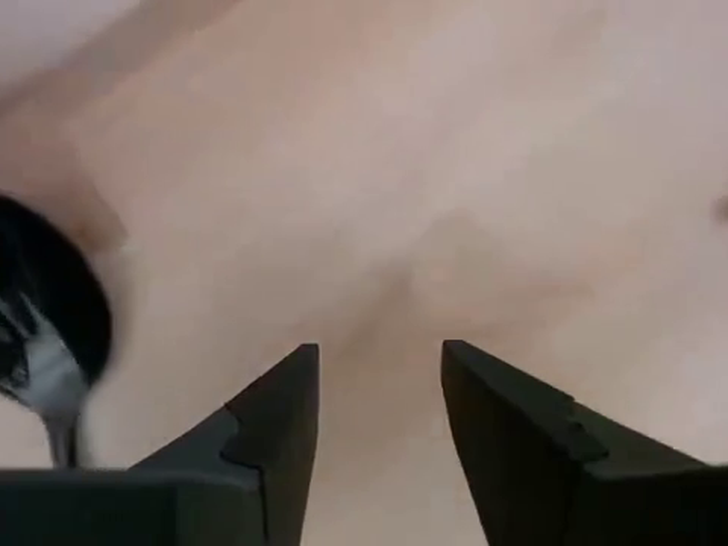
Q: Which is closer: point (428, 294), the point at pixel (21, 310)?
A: the point at pixel (21, 310)
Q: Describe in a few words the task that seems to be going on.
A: Apparently handling tableware on a tabletop
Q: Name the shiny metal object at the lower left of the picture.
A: A fork
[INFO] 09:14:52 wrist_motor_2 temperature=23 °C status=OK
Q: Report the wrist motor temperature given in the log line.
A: The wrist motor temperature is 23 °C.
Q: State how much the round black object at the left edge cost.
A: The photo doesn't show its price, so I can't tell.
